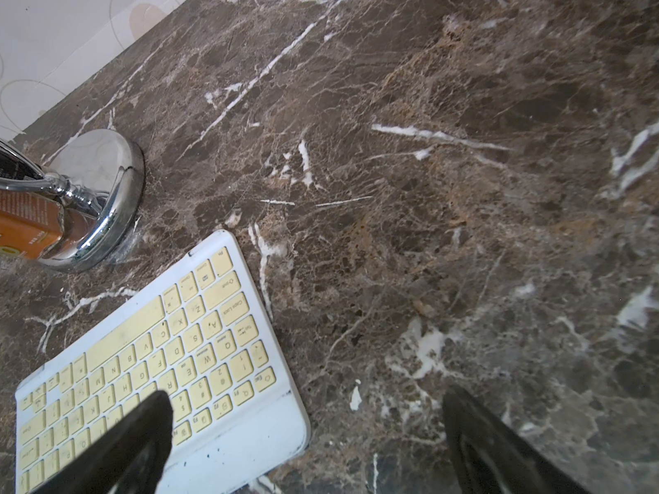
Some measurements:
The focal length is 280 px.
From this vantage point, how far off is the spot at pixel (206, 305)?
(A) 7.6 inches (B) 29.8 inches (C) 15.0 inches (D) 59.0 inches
A
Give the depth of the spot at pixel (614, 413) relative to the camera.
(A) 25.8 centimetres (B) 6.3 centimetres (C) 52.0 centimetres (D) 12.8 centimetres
D
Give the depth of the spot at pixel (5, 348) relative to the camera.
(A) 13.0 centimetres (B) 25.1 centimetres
B
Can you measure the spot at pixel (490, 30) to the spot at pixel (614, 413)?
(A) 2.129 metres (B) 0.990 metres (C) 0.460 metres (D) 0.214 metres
D
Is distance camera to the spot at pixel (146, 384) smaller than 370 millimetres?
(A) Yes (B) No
A
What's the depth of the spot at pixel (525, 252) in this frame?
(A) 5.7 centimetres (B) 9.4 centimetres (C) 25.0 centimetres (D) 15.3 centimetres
D
